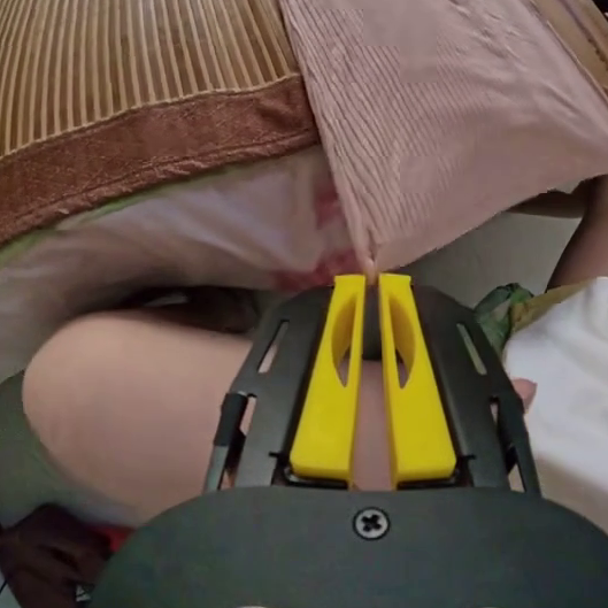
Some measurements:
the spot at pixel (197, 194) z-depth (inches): 10.6
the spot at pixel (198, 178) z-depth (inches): 10.4
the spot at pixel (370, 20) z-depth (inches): 11.4
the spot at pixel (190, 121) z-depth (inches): 10.2
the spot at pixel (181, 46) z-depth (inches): 10.2
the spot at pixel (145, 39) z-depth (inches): 9.9
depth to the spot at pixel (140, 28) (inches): 9.9
